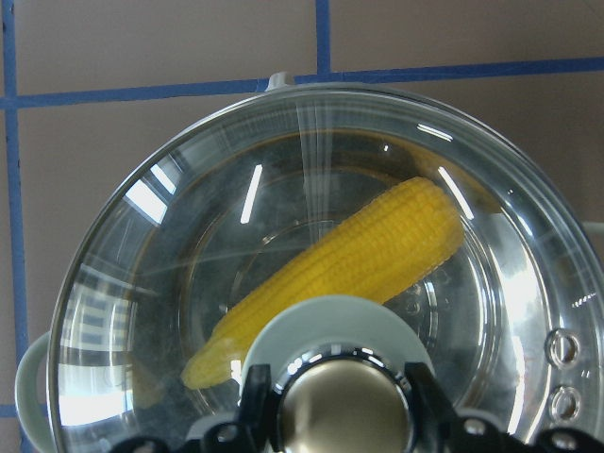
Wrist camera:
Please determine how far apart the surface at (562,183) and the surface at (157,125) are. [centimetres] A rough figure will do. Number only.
30
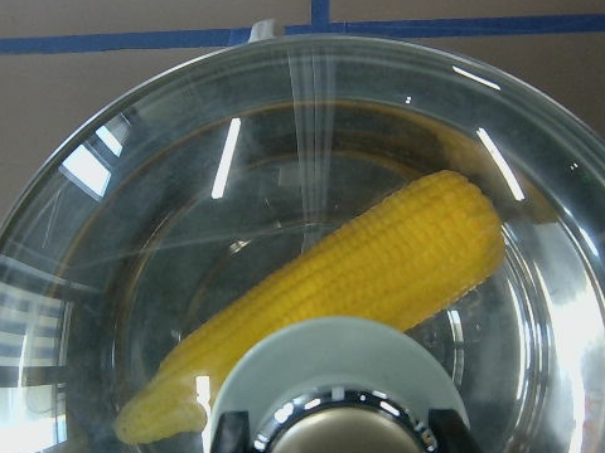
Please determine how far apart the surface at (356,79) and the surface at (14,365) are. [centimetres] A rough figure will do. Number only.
16
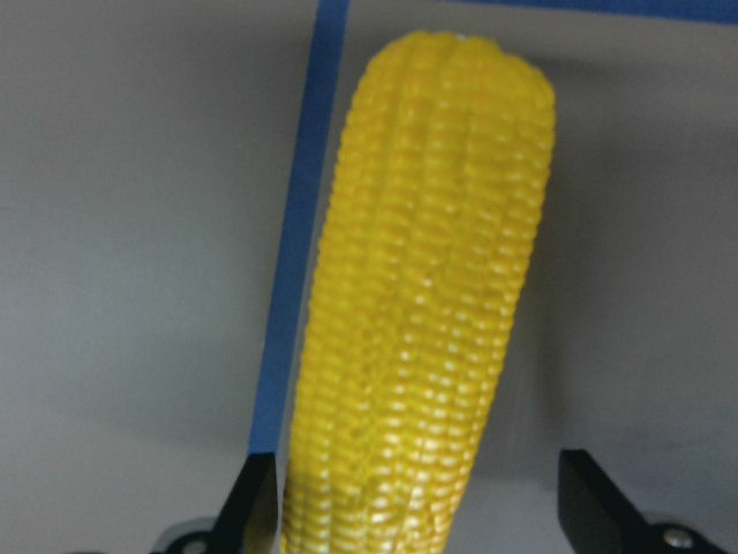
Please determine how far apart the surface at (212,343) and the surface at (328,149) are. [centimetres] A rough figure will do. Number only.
7
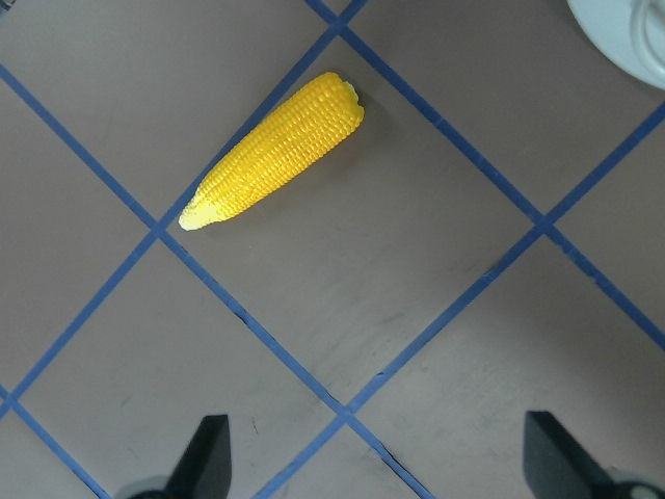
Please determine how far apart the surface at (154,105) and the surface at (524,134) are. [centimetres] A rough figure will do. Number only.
32
